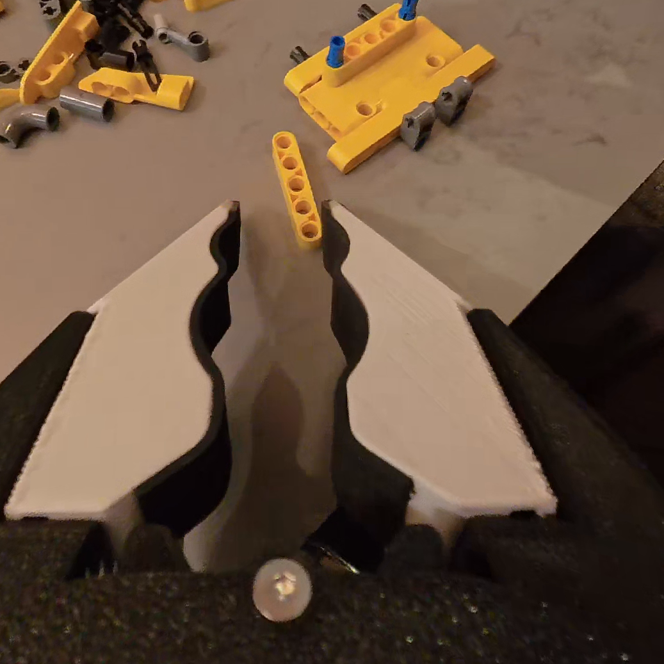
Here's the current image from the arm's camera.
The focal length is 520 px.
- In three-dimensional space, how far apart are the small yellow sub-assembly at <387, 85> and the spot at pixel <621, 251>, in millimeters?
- 183 mm.
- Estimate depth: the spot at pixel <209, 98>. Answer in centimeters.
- 16.6 cm.
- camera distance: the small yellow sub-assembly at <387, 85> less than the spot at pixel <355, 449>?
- No.
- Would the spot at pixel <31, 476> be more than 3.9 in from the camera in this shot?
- No.
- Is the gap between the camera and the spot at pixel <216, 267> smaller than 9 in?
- Yes.
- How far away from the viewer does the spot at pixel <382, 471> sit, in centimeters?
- 7.3 cm.
